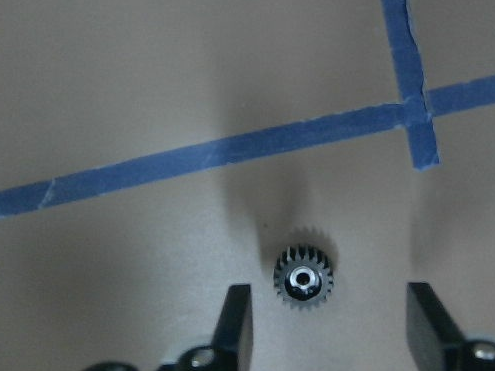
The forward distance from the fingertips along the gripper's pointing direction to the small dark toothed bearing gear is 0.014 m.
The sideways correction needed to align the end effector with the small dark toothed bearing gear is 0.008 m left.
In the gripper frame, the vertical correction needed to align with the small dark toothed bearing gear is 0.004 m up.
